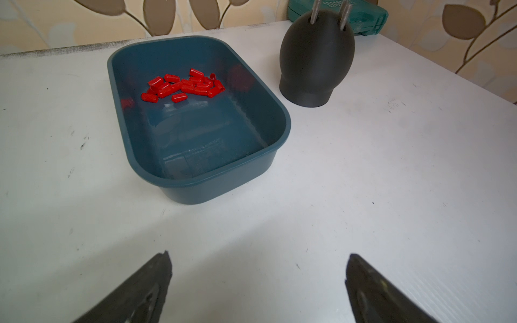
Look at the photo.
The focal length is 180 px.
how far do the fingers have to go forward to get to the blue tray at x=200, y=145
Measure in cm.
I'd say 16.9 cm.
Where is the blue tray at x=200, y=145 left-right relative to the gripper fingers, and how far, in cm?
Roughly 8.0 cm left for the blue tray at x=200, y=145.
